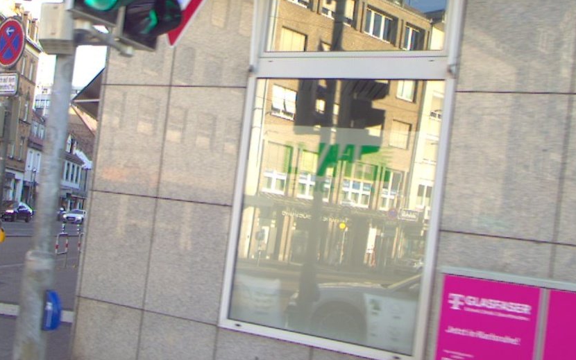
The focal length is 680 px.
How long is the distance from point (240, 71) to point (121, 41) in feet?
6.34

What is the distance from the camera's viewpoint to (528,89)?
14.6 feet

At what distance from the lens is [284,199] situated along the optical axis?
5112 millimetres

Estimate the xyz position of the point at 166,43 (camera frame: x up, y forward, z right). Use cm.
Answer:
(73, 381, -69)

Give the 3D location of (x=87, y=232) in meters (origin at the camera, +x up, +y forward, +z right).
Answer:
(-0.42, 5.51, -1.67)

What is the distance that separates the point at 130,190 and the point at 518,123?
2890 mm

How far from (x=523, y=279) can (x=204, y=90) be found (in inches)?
102

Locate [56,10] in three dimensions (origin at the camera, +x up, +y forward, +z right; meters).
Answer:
(0.79, 3.21, -1.11)

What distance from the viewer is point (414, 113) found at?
29.2 feet

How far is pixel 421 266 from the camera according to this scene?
4565 mm

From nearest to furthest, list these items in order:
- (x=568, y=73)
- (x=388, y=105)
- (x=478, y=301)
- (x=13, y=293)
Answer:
(x=478, y=301), (x=568, y=73), (x=388, y=105), (x=13, y=293)

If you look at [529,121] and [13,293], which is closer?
[529,121]

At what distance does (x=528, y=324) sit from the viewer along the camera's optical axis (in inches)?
157

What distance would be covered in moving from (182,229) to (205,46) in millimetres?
1372

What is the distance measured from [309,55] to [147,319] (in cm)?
228

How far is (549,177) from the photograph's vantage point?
4.37m

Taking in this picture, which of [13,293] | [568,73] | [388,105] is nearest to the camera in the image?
[568,73]

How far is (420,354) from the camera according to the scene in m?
4.50

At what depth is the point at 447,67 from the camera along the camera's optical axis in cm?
466

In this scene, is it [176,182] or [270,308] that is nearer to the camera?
[270,308]

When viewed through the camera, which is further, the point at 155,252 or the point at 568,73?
the point at 155,252

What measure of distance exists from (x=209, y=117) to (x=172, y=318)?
151 centimetres

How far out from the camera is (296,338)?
4822 mm
